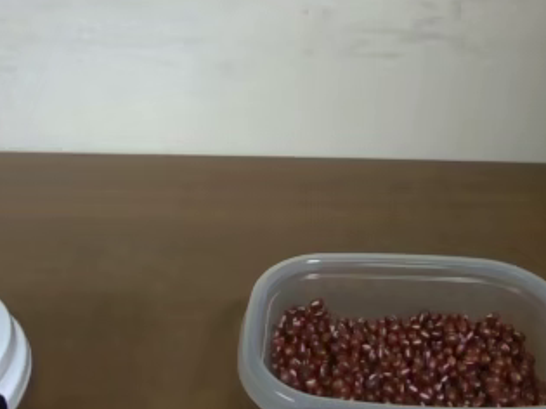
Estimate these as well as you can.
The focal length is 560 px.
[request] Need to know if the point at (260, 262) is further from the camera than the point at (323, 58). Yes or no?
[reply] no
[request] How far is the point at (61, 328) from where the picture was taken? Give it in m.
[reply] 0.376 metres
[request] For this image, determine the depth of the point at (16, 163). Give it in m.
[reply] 0.617 metres
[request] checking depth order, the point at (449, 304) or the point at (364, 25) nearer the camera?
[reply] the point at (449, 304)
